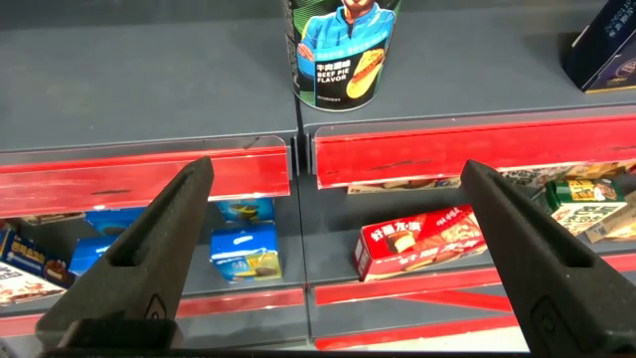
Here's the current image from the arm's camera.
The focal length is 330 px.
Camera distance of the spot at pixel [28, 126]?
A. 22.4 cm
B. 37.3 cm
A. 22.4 cm
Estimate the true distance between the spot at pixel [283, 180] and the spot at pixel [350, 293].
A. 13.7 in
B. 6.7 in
A. 13.7 in
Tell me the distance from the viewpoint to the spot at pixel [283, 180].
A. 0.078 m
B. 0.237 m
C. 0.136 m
B. 0.237 m
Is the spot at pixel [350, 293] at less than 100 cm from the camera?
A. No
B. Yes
B. Yes
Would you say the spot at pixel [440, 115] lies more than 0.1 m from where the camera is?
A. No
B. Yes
B. Yes
